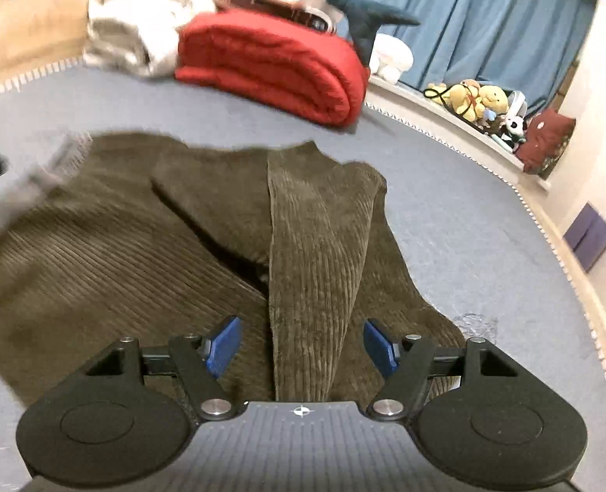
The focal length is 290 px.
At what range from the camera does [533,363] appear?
0.33m

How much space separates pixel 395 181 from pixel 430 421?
638mm

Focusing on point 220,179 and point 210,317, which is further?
point 220,179

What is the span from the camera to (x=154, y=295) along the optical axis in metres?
0.23

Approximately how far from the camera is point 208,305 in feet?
0.79

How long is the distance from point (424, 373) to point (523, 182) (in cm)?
165.1

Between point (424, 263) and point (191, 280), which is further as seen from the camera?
point (424, 263)

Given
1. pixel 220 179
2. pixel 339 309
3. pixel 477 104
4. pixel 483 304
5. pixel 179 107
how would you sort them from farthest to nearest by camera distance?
pixel 477 104, pixel 179 107, pixel 483 304, pixel 220 179, pixel 339 309

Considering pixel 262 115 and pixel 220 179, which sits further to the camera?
pixel 262 115

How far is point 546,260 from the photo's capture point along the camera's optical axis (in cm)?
68.2

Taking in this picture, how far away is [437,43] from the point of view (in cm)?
143.6

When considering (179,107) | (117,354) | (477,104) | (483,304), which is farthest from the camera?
(477,104)

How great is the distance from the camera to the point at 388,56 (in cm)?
108.2

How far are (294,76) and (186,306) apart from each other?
68.1cm

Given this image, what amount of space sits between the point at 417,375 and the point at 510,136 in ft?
5.70

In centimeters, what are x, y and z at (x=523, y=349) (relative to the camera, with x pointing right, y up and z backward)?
(35.3, -16.1, -34.4)

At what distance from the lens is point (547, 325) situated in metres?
0.42

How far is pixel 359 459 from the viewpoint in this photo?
1.63 inches

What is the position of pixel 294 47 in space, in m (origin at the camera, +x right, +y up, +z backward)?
(-0.022, 0.508, -0.619)

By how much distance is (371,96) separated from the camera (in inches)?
45.65

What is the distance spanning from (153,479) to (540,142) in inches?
67.52

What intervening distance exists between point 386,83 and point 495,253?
931 millimetres

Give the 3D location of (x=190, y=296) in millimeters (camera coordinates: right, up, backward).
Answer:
(-99, -44, -241)
